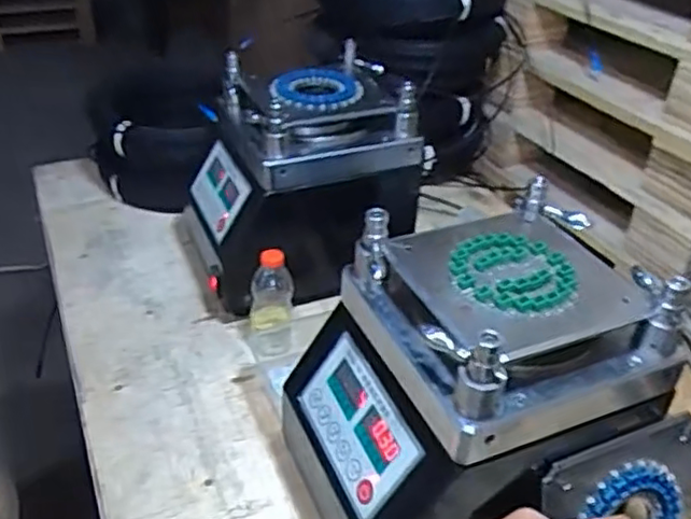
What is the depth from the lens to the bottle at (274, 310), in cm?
85.1
